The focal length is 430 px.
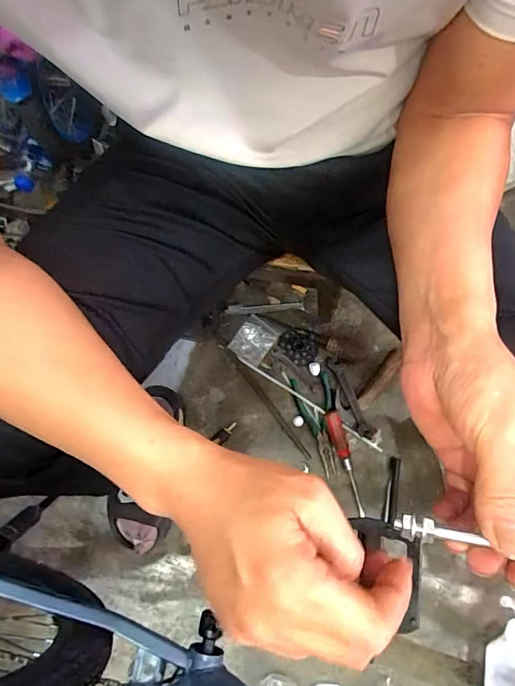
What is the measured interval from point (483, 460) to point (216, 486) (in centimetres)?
14.5

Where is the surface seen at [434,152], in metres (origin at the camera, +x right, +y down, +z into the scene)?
(0.139, -0.150, 0.342)

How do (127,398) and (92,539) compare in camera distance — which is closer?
(127,398)

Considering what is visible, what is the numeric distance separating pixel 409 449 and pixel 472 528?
58.7 centimetres

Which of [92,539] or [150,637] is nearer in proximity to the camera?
[150,637]

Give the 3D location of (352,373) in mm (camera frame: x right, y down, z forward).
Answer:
(180, 57, 822)

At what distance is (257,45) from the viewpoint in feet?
0.997

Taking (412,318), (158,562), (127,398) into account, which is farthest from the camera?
(158,562)

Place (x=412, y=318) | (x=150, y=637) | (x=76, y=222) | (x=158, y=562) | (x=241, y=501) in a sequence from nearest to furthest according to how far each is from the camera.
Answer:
(x=241, y=501) → (x=412, y=318) → (x=76, y=222) → (x=150, y=637) → (x=158, y=562)

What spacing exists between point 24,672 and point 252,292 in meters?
0.647

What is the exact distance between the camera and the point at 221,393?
2.696 ft

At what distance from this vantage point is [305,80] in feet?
1.102

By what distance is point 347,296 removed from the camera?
86.6 cm

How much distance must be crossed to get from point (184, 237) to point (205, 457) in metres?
0.244

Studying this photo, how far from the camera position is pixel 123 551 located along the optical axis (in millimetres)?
768

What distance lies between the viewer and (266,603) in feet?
0.642

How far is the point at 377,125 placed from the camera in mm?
393

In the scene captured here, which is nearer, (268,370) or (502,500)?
(502,500)

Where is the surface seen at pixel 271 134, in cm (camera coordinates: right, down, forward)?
(1.2, -17.6, 36.5)

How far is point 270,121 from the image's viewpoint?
35.7cm

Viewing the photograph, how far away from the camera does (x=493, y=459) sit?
0.229 metres

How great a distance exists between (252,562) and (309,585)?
1.09 inches

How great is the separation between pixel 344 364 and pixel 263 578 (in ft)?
2.144
